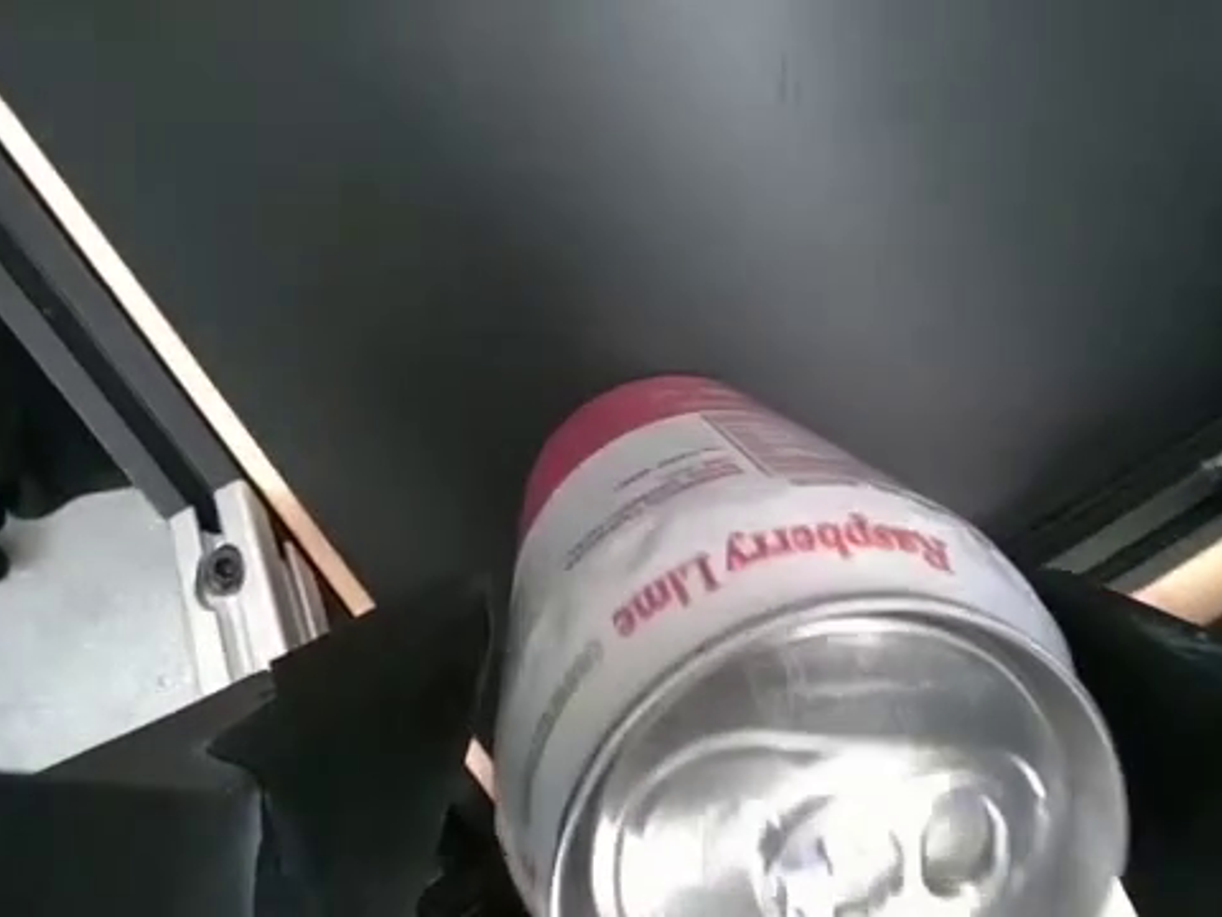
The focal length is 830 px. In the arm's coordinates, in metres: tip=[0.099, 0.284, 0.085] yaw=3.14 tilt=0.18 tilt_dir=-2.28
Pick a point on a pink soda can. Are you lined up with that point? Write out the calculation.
Pink soda can: at (739, 612)
Going straight down, the gripper lands at: (752, 603)
Offset right in the picture ~ -0.010 m
Offset up in the picture ~ 0.016 m
Picture right, in the arm's axes = (cos(yaw), sin(yaw)) = (cos(3.14), sin(3.14)) = (-1.000, 0.002)
Picture up, in the arm's axes = (-sin(yaw), cos(yaw)) = (-0.002, -1.000)
Move = offset right * picture right + offset up * picture up = -0.010 * (-1.000, 0.002) + 0.016 * (-0.002, -1.000) = (0.010, -0.016) m
Goal = tip + move = (0.099, 0.284) + (0.010, -0.016) = (0.109, 0.268) m
Distance to move = sqrt(0.010**2 + (-0.016)**2) = 0.019 m
Lined up (within 0.02 m)? 0.019 < 0.02, so yes
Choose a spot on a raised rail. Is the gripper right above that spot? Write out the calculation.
Raised rail: at (80, 281)
Going straight down, the gripper lands at: (752, 603)
Offset right in the picture ~ -0.122 m
Offset up in the picture ~ 0.041 m
Picture right, in the arm's axes = (cos(yaw), sin(yaw)) = (cos(3.14), sin(3.14)) = (-1.000, 0.002)
Picture up, in the arm's axes = (-sin(yaw), cos(yaw)) = (-0.002, -1.000)
Move = offset right * picture right + offset up * picture up = -0.122 * (-1.000, 0.002) + 0.041 * (-0.002, -1.000) = (0.122, -0.041) m
Goal = tip + move = (0.099, 0.284) + (0.122, -0.041) = (0.221, 0.243) m
Distance to move = sqrt(0.122**2 + (-0.041)**2) = 0.129 m
Lined up (within 0.02 m)? 0.129 >= 0.02, so no
